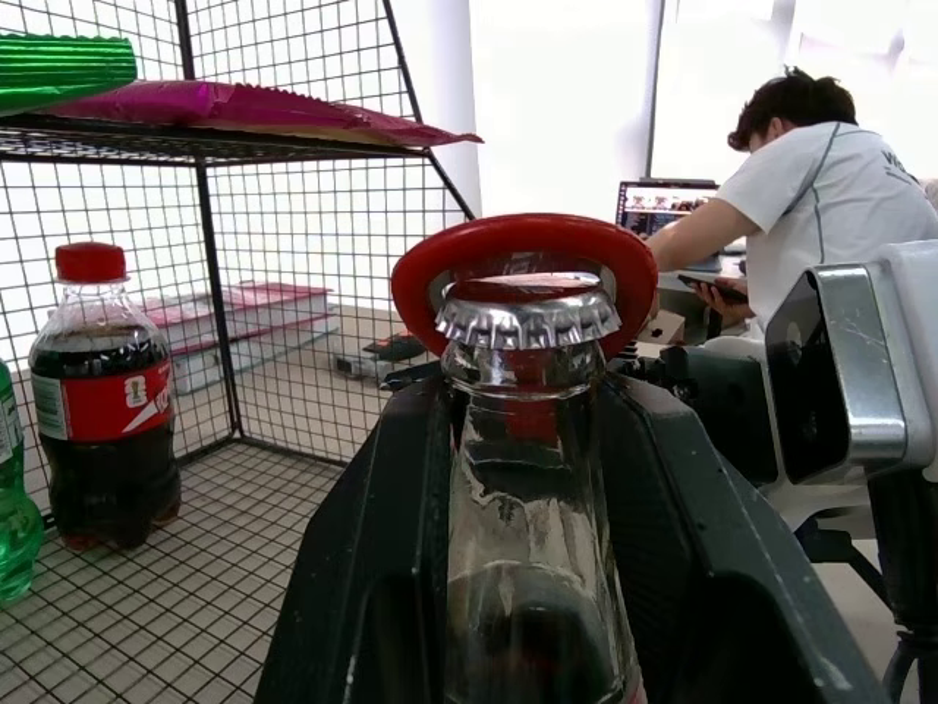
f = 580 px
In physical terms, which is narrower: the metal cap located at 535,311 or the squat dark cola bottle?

The metal cap.

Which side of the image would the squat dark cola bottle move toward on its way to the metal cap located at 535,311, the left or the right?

Right.

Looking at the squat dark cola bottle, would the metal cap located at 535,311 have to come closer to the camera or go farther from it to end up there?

Farther.

